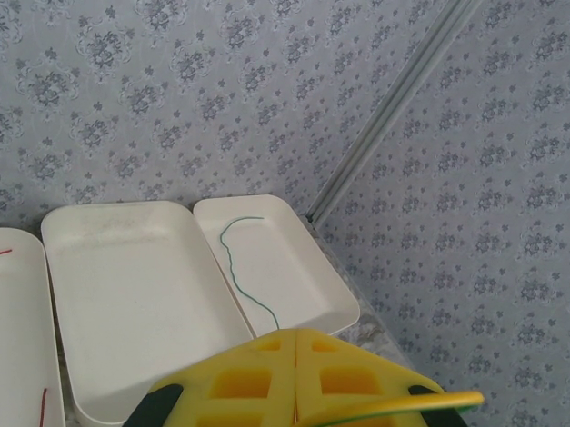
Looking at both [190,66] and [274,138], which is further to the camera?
[274,138]

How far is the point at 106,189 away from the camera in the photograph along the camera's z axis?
61.4 cm

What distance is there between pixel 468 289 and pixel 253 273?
457 millimetres

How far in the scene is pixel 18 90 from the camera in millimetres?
436

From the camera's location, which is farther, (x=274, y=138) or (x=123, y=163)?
(x=274, y=138)

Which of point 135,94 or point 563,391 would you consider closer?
point 135,94

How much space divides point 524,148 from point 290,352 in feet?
2.397

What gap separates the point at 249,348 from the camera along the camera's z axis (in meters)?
0.079

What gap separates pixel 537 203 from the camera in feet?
2.076

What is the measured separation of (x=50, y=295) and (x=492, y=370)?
804 millimetres

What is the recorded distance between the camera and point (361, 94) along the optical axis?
76.9 cm

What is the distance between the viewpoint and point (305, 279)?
82.2 cm

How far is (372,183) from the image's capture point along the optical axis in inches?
35.55

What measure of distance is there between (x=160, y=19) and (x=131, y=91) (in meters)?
0.109

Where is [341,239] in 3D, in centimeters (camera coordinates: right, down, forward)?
(15.8, 7.2, 99.8)

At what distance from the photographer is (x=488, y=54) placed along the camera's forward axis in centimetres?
67.3

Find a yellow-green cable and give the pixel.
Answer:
[395,408]

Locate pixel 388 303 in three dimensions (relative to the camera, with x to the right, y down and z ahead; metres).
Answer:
(0.262, 0.228, 0.895)
